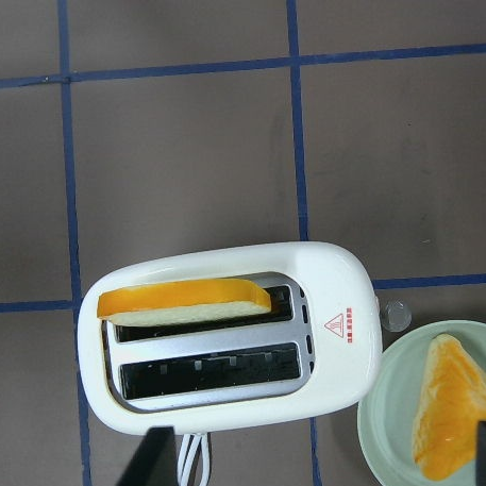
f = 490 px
[request] Please tell me the depth of the white rounded plastic two-slot toaster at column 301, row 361 as seen from the camera. In mm, please.
[reply] Close to 357 mm.
